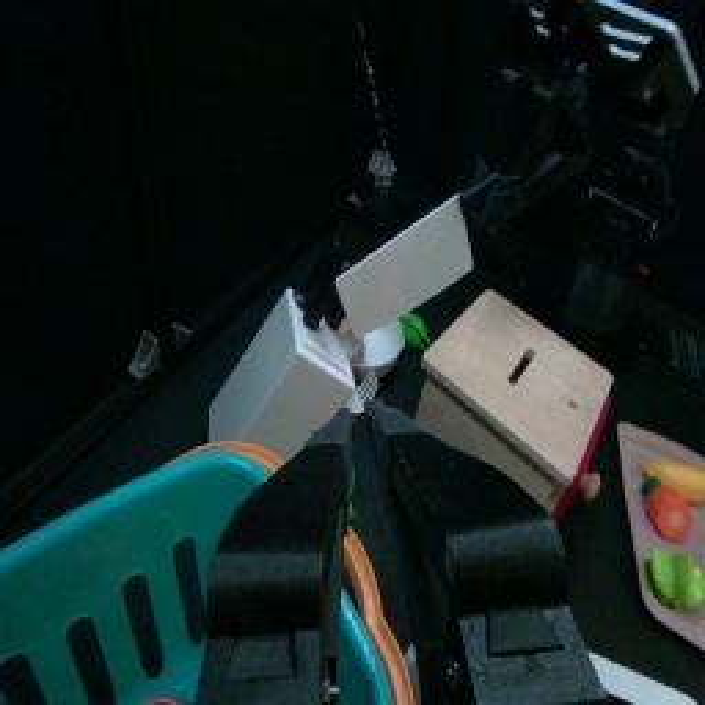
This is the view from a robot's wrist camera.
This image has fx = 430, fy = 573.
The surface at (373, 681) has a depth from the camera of 224 mm.
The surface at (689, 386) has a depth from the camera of 785 mm.
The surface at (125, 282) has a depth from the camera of 475 mm.
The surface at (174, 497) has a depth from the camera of 285 mm.
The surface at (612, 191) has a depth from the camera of 815 mm.
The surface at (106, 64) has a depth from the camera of 383 mm.
